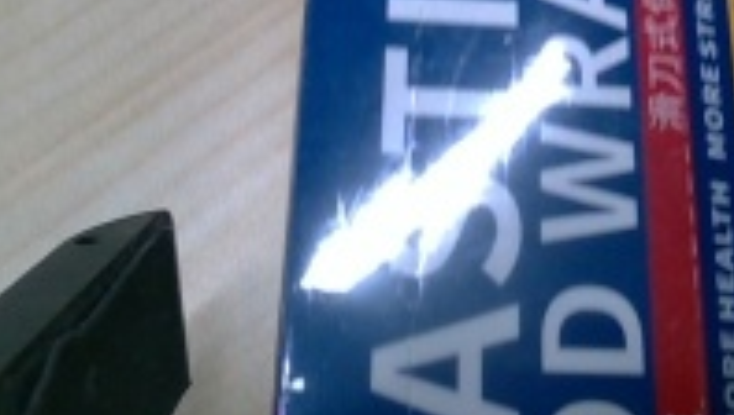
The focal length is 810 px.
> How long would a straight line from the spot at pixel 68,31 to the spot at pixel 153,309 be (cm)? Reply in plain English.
6.5cm or so.
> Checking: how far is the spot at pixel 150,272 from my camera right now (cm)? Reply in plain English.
It's 8.7cm away.
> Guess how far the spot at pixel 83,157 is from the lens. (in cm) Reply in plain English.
It's about 12.9cm away.
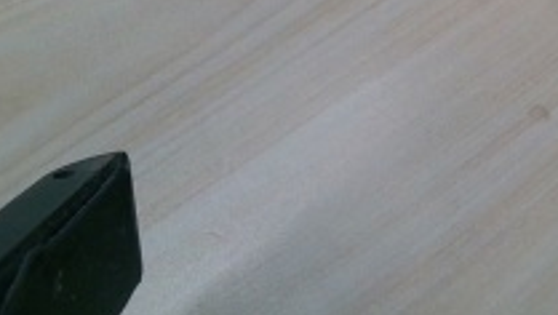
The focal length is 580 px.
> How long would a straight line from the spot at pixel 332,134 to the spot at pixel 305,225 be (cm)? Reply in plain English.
2.7cm or so.
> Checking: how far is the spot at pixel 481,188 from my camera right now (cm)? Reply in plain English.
It's 15.8cm away.
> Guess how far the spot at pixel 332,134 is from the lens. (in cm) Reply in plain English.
It's about 16.3cm away.
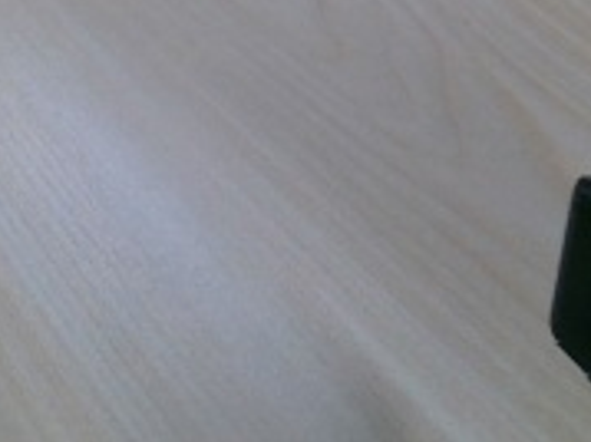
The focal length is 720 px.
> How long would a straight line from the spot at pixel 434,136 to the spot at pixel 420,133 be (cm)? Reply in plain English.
0.3cm or so.
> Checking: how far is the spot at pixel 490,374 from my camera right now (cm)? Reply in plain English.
It's 15.3cm away.
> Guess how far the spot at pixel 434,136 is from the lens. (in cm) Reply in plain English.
It's about 17.5cm away.
